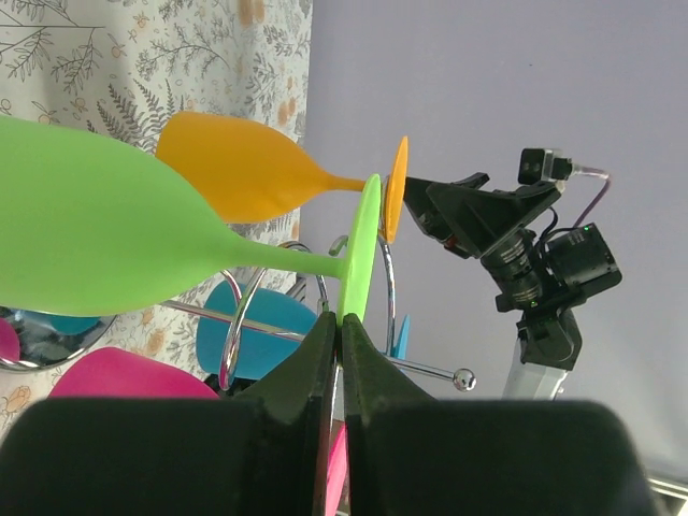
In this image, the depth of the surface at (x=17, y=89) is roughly 26.5 centimetres.
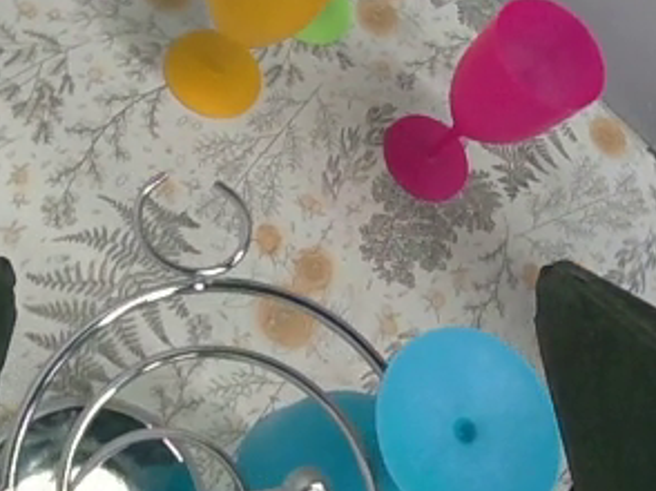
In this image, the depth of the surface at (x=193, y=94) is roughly 62.8 centimetres.
